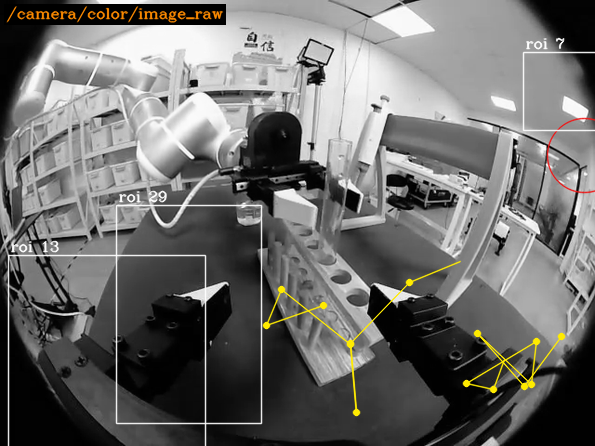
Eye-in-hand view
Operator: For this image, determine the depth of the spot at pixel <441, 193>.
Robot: Roughly 2861 mm.
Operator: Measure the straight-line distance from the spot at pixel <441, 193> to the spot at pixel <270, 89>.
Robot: Roughly 3193 mm.
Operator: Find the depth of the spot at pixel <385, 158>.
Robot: Roughly 402 mm.
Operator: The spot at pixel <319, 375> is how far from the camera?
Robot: Roughly 144 mm.
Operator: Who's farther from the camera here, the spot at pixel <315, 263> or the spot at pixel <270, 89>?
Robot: The spot at pixel <270, 89>.
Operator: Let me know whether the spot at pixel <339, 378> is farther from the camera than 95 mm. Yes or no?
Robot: Yes.
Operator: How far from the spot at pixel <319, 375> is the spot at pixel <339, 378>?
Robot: Roughly 27 mm.
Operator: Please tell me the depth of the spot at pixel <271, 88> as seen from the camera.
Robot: Roughly 1502 mm.
